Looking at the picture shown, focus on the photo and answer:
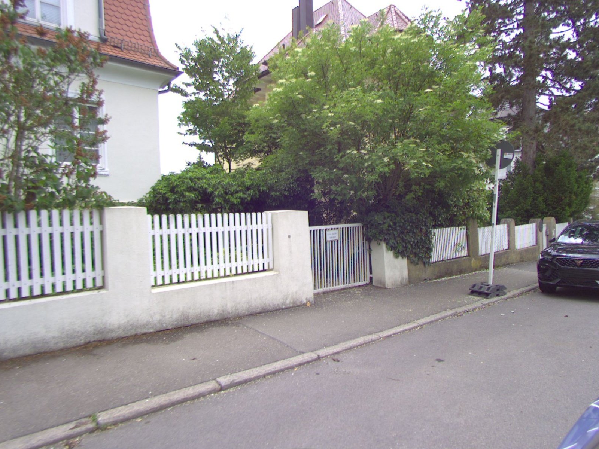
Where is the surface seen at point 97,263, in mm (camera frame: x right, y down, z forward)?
(-2449, 463, 4556)

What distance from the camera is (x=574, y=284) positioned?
24.5 ft

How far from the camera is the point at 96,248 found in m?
4.63

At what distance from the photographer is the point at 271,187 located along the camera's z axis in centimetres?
945

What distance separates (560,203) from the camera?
53.2 ft

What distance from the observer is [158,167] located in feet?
35.8

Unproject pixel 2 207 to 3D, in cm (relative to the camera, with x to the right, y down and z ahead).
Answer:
(-318, -17, 403)

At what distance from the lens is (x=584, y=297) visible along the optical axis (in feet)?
24.8

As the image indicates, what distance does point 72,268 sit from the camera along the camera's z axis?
447cm

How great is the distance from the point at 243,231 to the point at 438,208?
6.10 metres

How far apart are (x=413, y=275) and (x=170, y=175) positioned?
21.5 ft

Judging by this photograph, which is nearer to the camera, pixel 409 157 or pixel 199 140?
pixel 409 157

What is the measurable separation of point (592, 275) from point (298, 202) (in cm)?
653

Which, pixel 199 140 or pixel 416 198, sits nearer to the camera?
pixel 416 198

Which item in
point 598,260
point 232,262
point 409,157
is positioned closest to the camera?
point 232,262

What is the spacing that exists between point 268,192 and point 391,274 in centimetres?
349

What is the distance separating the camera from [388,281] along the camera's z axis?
26.8 ft

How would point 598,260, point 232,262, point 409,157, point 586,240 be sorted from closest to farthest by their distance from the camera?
1. point 232,262
2. point 409,157
3. point 598,260
4. point 586,240

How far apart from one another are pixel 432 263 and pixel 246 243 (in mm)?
5367

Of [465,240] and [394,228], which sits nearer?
[394,228]

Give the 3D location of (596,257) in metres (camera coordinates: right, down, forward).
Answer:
(5.94, 0.64, 7.37)

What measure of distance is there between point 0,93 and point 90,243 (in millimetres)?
1754

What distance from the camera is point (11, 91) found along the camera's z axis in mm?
3823
